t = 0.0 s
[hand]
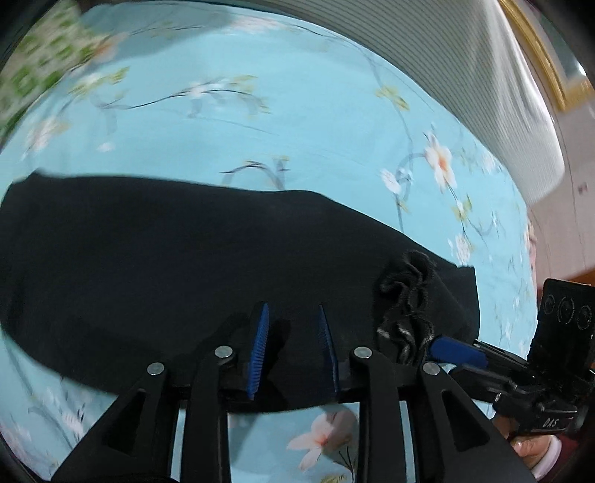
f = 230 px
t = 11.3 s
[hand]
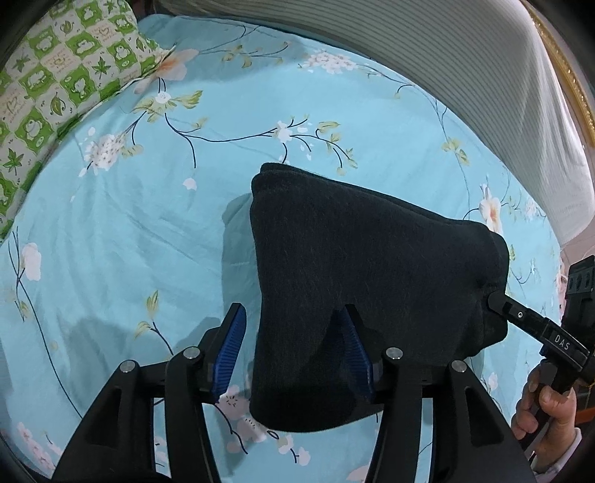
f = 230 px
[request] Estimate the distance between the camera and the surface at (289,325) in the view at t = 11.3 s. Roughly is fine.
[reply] The depth at the surface at (289,325) in the view at t = 11.3 s is 11 cm.
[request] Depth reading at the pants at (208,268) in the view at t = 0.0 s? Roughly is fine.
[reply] The z-distance from the camera to the pants at (208,268) in the view at t = 0.0 s is 15 cm.
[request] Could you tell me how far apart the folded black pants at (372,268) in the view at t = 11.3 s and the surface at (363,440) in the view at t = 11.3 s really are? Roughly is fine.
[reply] The distance separating the folded black pants at (372,268) in the view at t = 11.3 s and the surface at (363,440) in the view at t = 11.3 s is roughly 17 cm.
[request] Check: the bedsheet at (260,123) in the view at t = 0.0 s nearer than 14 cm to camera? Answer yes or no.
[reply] No
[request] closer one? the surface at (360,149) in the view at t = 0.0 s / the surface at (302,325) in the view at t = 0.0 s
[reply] Of the surface at (302,325) in the view at t = 0.0 s and the surface at (360,149) in the view at t = 0.0 s, the one nearer the lens is the surface at (302,325) in the view at t = 0.0 s.
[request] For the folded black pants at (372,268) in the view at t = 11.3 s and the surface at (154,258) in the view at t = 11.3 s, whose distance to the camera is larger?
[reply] Of the folded black pants at (372,268) in the view at t = 11.3 s and the surface at (154,258) in the view at t = 11.3 s, the more remote from the camera is the surface at (154,258) in the view at t = 11.3 s.
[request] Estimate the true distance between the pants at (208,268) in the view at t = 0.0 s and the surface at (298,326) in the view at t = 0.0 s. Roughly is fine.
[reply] The distance from the pants at (208,268) in the view at t = 0.0 s to the surface at (298,326) in the view at t = 0.0 s is 8 cm.
